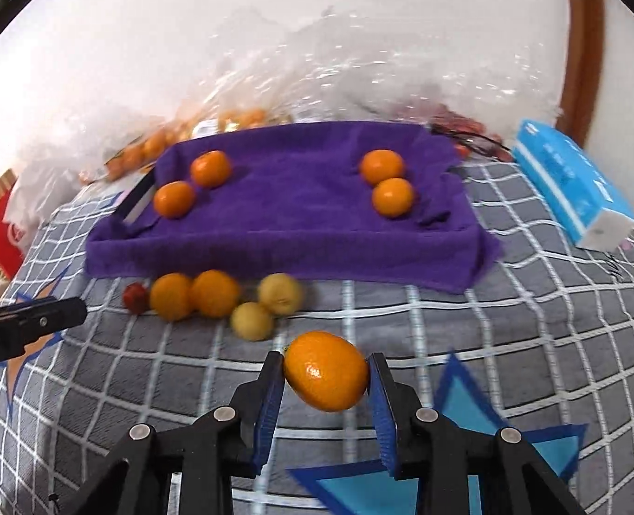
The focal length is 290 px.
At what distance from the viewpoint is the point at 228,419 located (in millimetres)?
67

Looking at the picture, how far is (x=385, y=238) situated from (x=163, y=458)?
15.6 cm

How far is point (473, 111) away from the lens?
1.105 feet

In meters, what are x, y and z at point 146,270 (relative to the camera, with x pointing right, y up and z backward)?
(-0.143, -0.007, -0.210)

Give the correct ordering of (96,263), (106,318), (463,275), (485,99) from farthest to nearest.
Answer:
(485,99) → (96,263) → (106,318) → (463,275)

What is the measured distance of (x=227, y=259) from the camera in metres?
0.19

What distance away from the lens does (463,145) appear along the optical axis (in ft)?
0.99

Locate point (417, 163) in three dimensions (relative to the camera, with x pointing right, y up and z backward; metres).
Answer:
(0.101, 0.098, -0.269)

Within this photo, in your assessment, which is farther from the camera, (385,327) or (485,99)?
(485,99)

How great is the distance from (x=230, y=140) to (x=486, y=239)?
1.006 feet

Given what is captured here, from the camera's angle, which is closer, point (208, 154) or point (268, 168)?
point (208, 154)

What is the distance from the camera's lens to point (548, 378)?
0.12m

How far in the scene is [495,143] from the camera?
30.4cm

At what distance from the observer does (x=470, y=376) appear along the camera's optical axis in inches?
5.27

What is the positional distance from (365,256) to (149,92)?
21.28 inches

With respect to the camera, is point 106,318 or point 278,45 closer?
point 106,318

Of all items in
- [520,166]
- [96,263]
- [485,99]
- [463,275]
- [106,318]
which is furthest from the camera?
[485,99]

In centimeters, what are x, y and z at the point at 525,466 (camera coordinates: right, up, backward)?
(5.1, -4.9, -4.1)

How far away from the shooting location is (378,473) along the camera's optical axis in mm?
104

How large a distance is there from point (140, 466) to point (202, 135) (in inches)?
17.38

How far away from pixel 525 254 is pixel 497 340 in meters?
0.09

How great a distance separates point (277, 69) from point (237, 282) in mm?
329

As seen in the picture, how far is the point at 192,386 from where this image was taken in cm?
14.9
